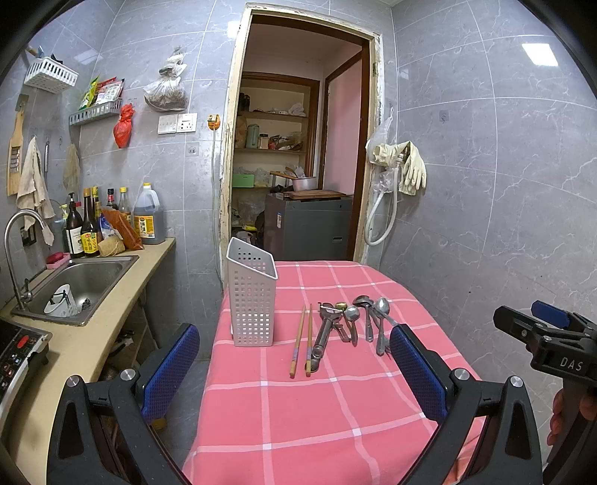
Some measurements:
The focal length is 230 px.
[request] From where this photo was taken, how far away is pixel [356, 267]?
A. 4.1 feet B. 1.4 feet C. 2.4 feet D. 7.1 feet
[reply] C
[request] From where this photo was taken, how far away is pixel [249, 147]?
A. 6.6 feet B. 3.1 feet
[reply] A
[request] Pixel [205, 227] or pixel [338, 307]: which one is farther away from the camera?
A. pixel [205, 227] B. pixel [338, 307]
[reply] A
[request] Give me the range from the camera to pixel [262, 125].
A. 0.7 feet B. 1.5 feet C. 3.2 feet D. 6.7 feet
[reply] D
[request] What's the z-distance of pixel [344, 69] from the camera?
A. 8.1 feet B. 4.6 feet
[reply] B
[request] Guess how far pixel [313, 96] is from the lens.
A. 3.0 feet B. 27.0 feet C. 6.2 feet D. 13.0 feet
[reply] C
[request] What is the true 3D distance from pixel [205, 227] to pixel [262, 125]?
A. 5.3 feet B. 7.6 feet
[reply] A
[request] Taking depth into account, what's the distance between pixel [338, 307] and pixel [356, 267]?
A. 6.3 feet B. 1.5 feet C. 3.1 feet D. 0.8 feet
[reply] D
